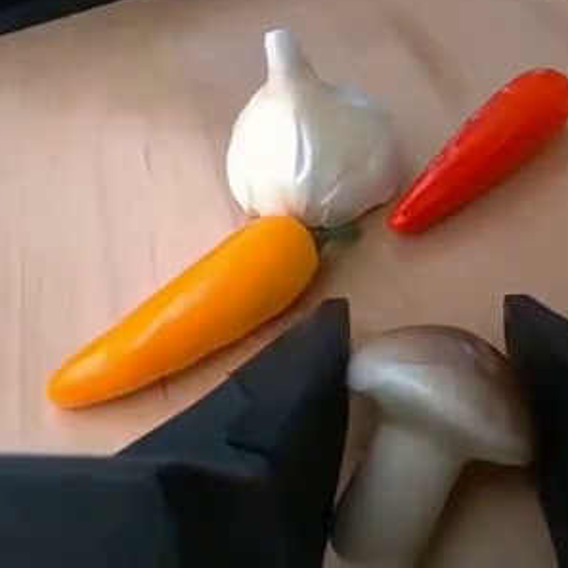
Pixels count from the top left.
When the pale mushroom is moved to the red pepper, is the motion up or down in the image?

up

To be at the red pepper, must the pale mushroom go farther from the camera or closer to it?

farther

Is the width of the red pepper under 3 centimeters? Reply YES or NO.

YES.

